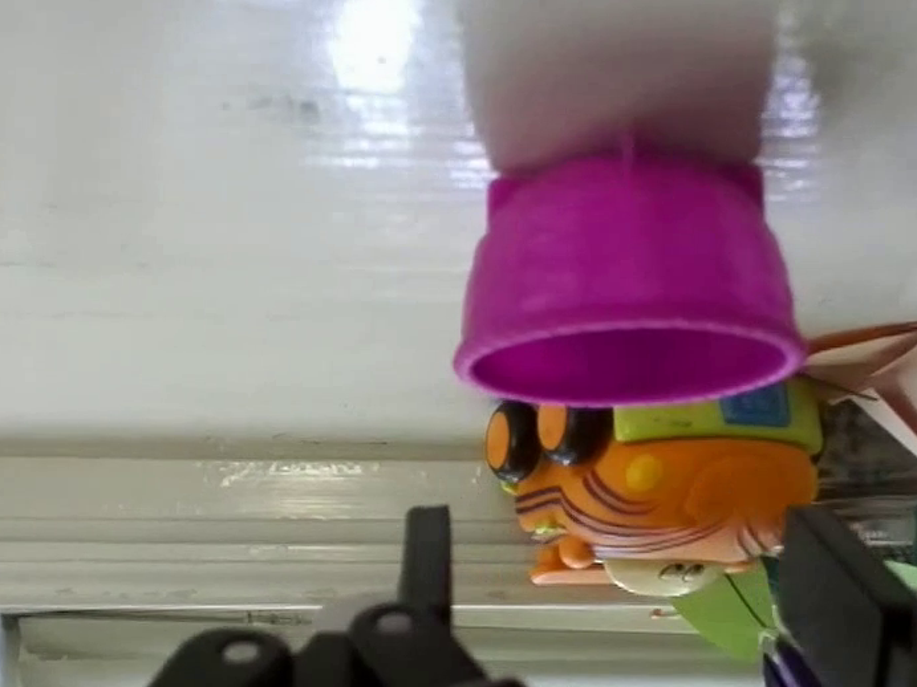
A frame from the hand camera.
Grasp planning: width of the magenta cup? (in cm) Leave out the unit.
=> 5
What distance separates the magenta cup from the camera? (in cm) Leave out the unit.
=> 14
